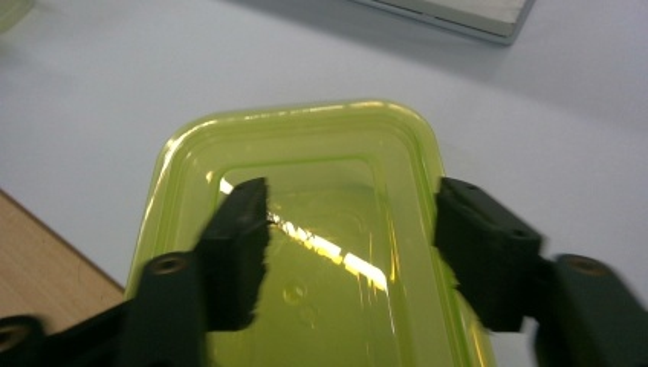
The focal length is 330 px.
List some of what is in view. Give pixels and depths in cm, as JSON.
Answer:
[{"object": "green rectangular container", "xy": [306, 144], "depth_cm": 19.7}]

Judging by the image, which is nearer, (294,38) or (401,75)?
(401,75)

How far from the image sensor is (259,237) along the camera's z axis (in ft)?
0.272

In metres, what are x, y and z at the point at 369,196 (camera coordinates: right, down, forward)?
(0.024, 0.007, 0.177)

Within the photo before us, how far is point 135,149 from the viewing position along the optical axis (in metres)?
0.207

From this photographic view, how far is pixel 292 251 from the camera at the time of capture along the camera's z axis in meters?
0.166

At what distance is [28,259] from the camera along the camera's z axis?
195 mm

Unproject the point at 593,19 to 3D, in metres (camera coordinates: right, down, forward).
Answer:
(0.185, -0.112, 0.226)

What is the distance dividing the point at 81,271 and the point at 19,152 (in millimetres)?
94

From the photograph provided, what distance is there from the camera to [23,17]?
28.4 cm

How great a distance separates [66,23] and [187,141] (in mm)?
189

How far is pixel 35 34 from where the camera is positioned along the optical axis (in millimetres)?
272

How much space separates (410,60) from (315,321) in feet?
0.573

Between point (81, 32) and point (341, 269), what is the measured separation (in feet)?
0.937

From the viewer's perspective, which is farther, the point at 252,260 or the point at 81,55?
the point at 81,55

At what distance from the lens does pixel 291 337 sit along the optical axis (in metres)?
0.140

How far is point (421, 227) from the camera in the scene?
168mm

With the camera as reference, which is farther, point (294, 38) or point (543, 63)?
point (294, 38)
